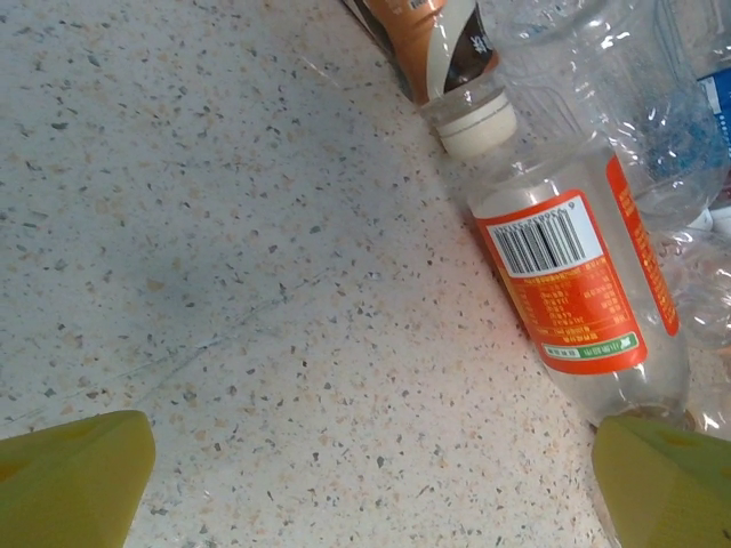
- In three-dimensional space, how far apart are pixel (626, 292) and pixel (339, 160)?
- ~12.1 cm.
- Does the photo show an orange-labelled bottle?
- Yes.
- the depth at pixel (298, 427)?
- ~16.7 cm.
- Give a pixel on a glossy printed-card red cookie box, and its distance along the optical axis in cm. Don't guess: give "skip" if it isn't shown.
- skip
